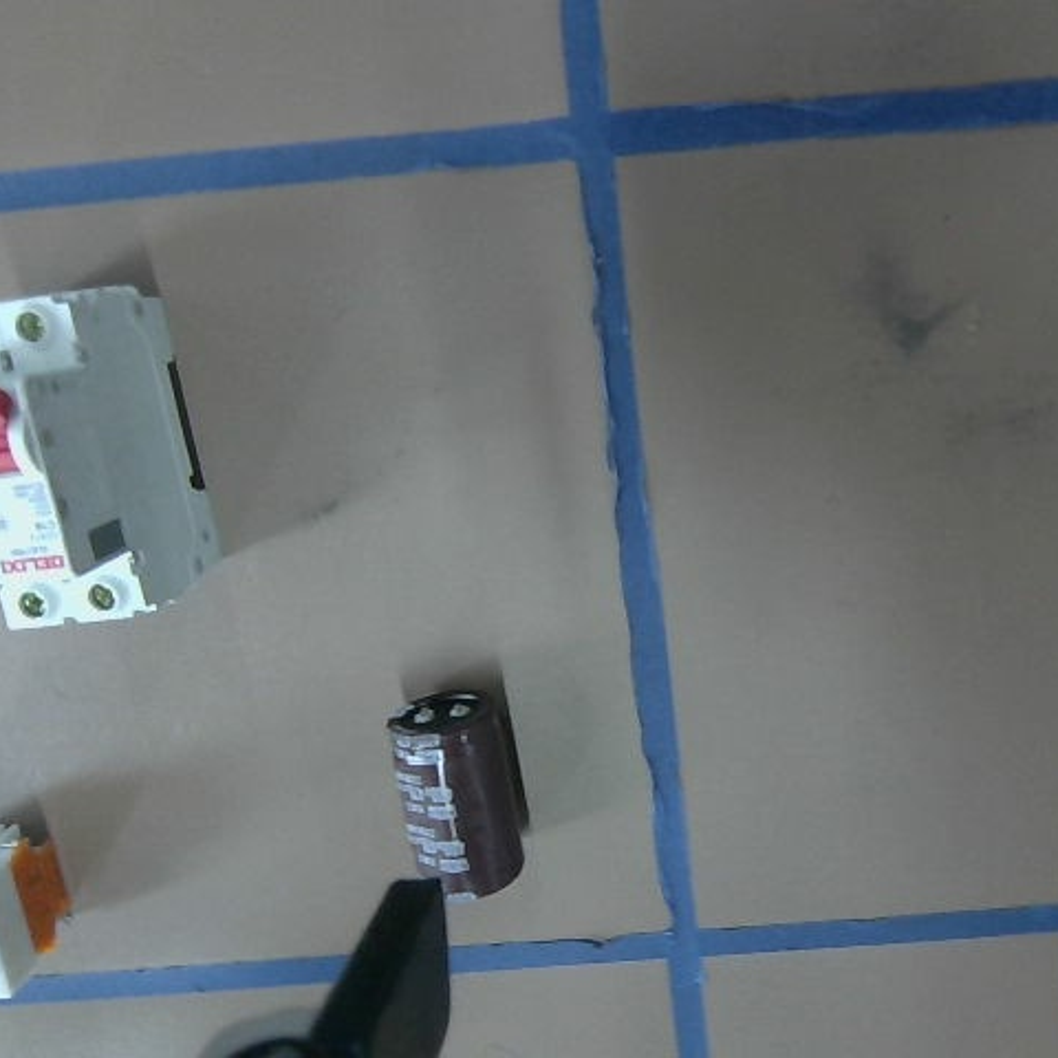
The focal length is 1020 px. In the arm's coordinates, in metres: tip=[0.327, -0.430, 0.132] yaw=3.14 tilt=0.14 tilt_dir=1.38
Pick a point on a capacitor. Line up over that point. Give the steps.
Capacitor: pixel (459, 790)
Going straight down, the gripper lands at: (725, 620)
Gap right in the image ≈ -0.072 m
Gap up in the image ≈ -0.039 m
Image right, in the arm's axes = (cos(yaw), sin(yaw)) = (cos(3.14), sin(3.14)) = (-1.000, 0.002)
Image up, in the arm's axes = (-sin(yaw), cos(yaw)) = (-0.002, -1.000)
Move = gap right * image right + gap up * image up = -0.072 * (-1.000, 0.002) + (-0.039) * (-0.002, -1.000) = (0.072, 0.039) m
Goal = tip + move = (0.327, -0.430) + (0.072, 0.039) = (0.399, -0.391) m
Distance to move = sqrt(0.072^2 + 0.039^2) = 0.082 m
Lined up before the move (within 0.02 m)? 0.082 >= 0.02, so no
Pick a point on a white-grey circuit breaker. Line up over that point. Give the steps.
White-grey circuit breaker: pixel (80, 463)
Going straight down, the gripper lands at: (725, 620)
Gap right in the image ≈ -0.145 m
Gap up in the image ≈ 0.056 m
Image right, in the arm's axes = (cos(yaw), sin(yaw)) = (cos(3.14), sin(3.14)) = (-1.000, 0.002)
Image up, in the arm's axes = (-sin(yaw), cos(yaw)) = (-0.002, -1.000)
Move = gap right * image right + gap up * image up = -0.145 * (-1.000, 0.002) + 0.056 * (-0.002, -1.000) = (0.145, -0.056) m
Goal = tip + move = (0.327, -0.430) + (0.145, -0.056) = (0.472, -0.486) m
Distance to move = sqrt(0.145^2 + (-0.056)^2) = 0.155 m
Lined up before the move (within 0.02 m)? 0.155 >= 0.02, so no
